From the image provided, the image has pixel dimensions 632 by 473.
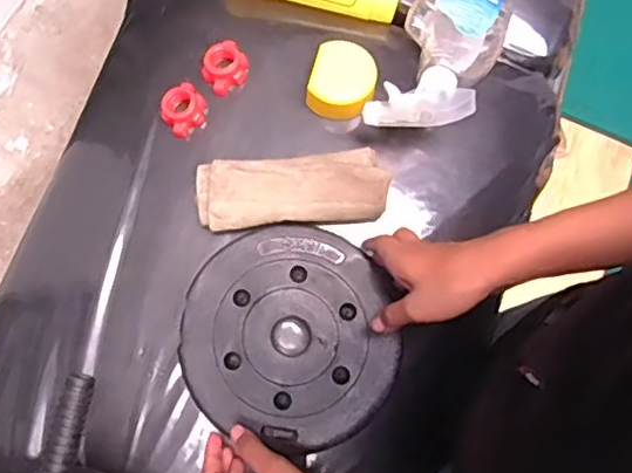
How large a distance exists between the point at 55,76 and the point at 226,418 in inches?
38.14

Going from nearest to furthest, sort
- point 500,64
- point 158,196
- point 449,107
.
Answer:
point 449,107
point 158,196
point 500,64

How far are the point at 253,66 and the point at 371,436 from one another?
0.36 metres

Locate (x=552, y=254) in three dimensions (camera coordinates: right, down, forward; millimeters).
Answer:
(149, 11, 433)

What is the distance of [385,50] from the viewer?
0.66 meters

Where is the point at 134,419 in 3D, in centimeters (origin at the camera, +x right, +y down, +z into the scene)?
(-15.5, 15.5, 57.8)

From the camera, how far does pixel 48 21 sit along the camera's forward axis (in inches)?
51.63

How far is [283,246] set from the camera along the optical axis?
0.57m

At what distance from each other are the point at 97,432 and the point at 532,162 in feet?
1.52

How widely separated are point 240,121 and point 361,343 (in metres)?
0.23

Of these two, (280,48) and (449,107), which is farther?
(280,48)

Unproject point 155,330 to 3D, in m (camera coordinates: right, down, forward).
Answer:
(-0.141, 0.082, 0.593)

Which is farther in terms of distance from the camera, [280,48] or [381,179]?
[280,48]

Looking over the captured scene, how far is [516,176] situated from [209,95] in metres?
0.30

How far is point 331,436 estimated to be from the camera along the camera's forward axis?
0.55 meters

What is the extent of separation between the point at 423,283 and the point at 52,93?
3.403ft

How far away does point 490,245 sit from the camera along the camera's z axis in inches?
17.95

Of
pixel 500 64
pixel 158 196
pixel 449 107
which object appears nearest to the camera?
pixel 449 107

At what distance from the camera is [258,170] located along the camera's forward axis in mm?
569

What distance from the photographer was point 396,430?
620 millimetres

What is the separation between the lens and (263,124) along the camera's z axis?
628mm

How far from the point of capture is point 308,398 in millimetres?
554

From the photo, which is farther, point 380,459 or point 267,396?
point 380,459
